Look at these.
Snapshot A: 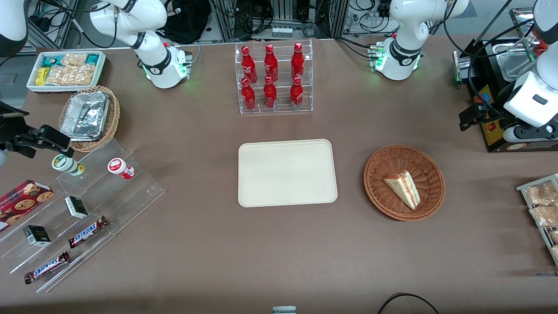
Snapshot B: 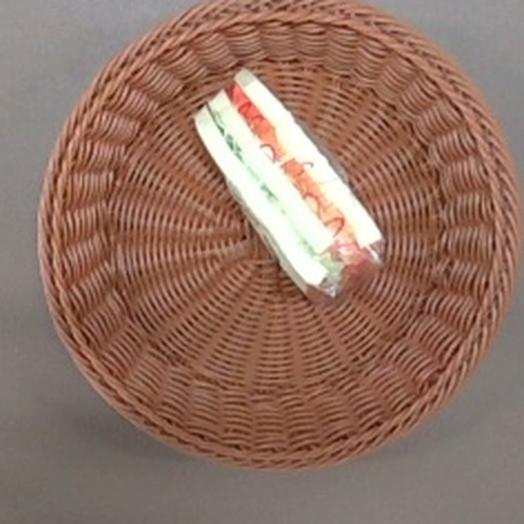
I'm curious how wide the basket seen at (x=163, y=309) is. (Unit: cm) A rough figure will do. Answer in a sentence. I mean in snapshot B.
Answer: In reality, the basket seen at (x=163, y=309) is 29 cm wide.
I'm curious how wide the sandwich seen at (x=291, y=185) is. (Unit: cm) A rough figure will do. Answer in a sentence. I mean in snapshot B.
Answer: The width of the sandwich seen at (x=291, y=185) is 5 cm.
